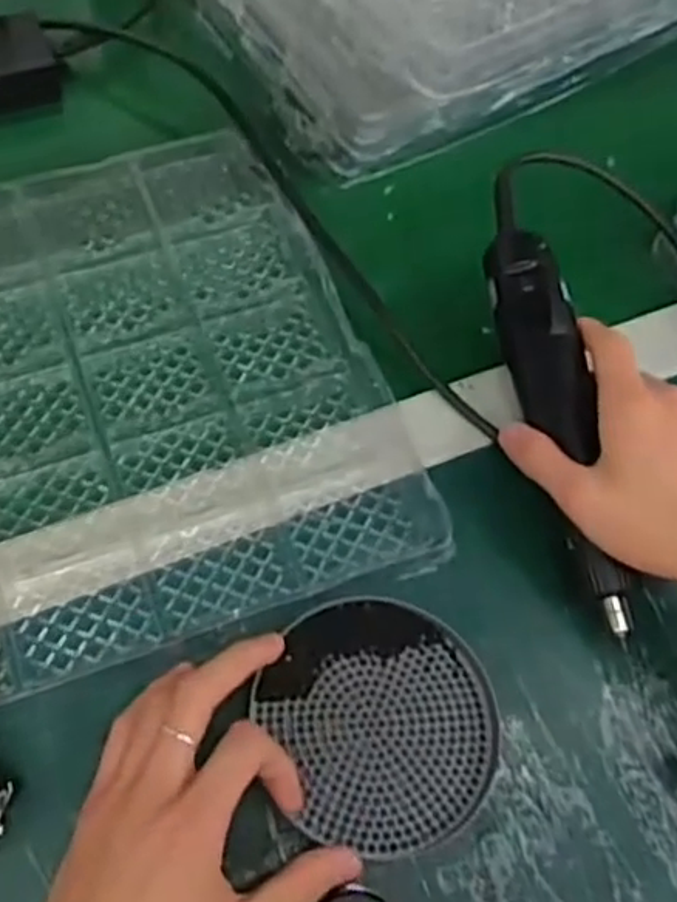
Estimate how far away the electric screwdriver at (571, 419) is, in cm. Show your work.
Opposite edges: (496, 235), (630, 634)
Real size across the view ≈ 21.9 cm
Apparent size = √((630 - 496)² + (634 - 235)²) = 421 px
Focal length ≈ 870 px
Depth = focal length × real size / apparent size = 870 × 21.9 / 421 = 45.3 cm
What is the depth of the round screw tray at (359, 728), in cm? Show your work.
Opposite edges: (369, 596), (369, 860)
Real size across the view ≈ 12.4 cm
Apparent size = 860 - 596 = 264 px
Depth = focal length × real size / apparent size = 870 × 12.4 / 264 = 40.9 cm
